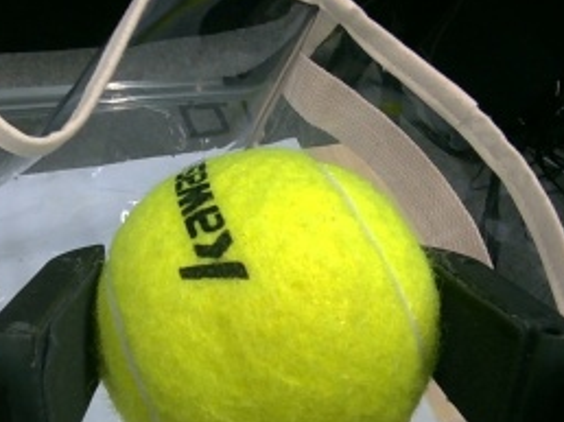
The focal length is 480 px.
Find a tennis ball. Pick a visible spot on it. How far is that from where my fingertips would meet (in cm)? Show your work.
Where the fingertips would meet: pixel (257, 276), depth ≈ 11.2 cm
Tennis ball: pixel (267, 300), depth ≈ 6.9 cm
Forward = object depth − fingertip depth = 6.9 − 11.2 = -4.3 cm
Right of the fingertips ≈ -0.2 cm
Down from the fingertips ≈ 0.1 cm
Distance = √(forward² + right² + down²) = √((-4.3)² + (-0.2)² + 0.1²) = 4.3 cm
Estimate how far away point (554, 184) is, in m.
1.501
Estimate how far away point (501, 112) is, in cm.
135.4
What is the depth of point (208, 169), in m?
0.088
